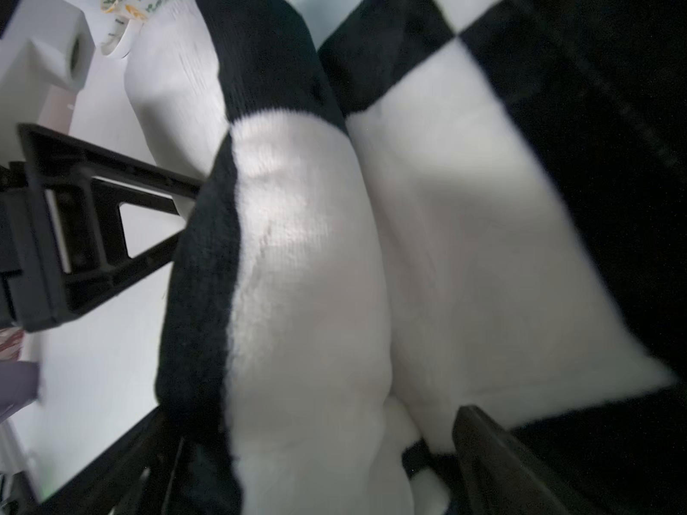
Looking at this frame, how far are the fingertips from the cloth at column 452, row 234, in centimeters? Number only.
9.1

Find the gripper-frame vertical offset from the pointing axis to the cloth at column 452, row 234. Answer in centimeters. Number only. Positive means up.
3.8

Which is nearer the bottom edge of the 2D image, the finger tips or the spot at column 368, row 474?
the spot at column 368, row 474

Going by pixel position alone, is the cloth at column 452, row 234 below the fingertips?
no

